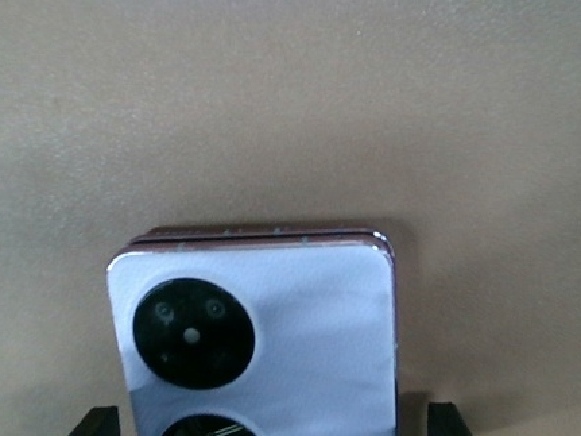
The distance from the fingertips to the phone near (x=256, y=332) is 2 in.
